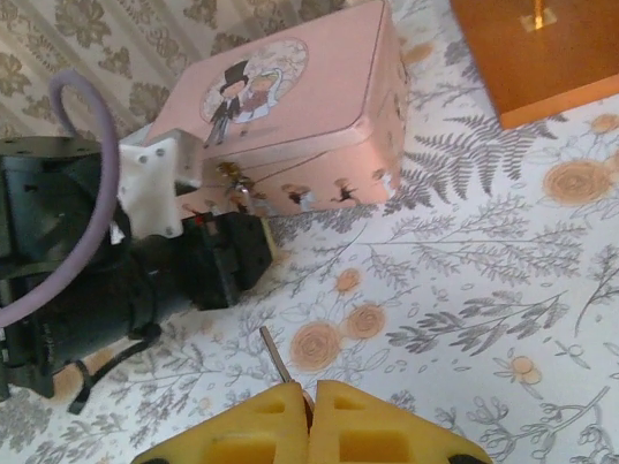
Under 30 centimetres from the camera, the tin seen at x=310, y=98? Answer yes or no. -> No.
